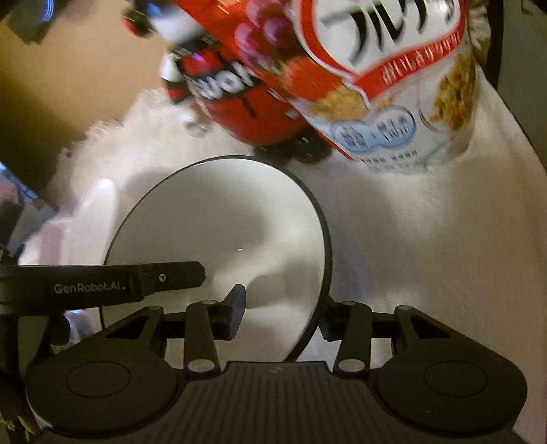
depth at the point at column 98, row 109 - 302 mm.
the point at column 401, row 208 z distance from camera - 186 mm.
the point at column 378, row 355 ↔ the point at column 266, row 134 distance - 184 mm.
